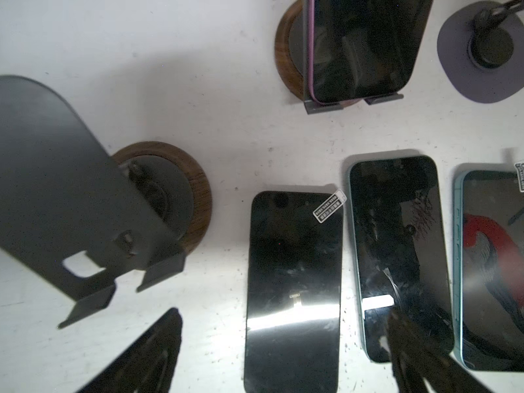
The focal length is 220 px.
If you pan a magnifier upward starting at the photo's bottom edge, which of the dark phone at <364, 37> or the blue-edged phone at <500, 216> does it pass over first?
The blue-edged phone.
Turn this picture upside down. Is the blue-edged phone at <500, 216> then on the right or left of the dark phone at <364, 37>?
Left.
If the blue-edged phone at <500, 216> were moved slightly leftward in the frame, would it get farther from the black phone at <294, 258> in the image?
No.
